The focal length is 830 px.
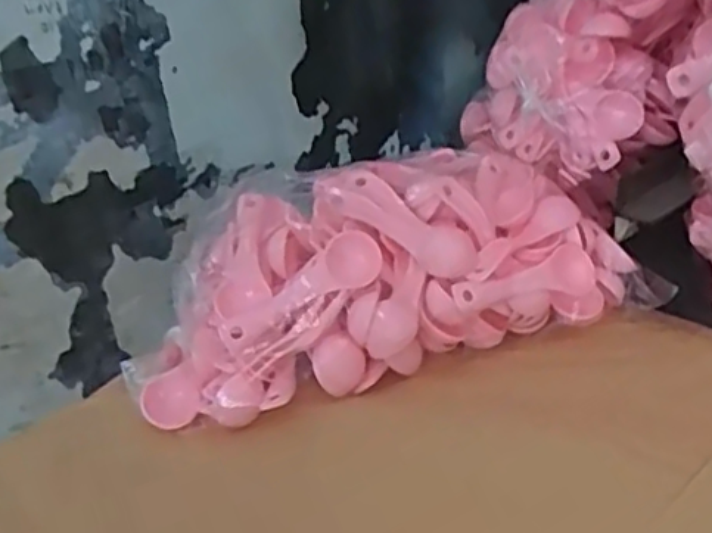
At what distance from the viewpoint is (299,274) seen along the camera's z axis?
526mm

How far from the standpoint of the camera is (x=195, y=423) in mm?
520

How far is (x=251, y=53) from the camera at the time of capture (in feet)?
3.818

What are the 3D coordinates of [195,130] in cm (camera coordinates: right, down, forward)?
(-21.6, -18.4, 111.9)

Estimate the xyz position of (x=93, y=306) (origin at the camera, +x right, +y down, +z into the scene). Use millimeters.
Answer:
(-343, 53, 1090)

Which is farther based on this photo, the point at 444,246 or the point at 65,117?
the point at 65,117

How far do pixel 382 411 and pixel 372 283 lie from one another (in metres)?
0.081

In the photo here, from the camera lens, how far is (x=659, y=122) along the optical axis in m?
0.646

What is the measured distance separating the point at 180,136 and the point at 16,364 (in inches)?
14.14

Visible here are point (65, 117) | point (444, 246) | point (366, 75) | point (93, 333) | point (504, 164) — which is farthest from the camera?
point (366, 75)

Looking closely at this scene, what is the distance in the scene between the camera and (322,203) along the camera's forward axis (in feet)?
1.810

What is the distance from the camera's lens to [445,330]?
535 millimetres

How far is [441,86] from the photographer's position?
57.13 inches

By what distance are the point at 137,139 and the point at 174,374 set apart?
61.1 cm

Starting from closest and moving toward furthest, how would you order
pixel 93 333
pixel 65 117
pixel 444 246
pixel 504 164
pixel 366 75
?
pixel 444 246, pixel 504 164, pixel 65 117, pixel 93 333, pixel 366 75

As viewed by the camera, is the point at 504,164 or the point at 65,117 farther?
the point at 65,117

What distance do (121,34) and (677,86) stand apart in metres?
0.708

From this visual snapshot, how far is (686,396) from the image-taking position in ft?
1.665

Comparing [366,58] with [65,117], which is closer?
[65,117]

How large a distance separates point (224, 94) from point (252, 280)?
0.650 m

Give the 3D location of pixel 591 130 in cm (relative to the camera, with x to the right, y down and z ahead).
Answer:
(17.8, -10.3, 62.4)

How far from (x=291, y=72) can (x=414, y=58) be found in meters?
0.289

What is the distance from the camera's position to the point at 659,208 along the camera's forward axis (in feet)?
1.926
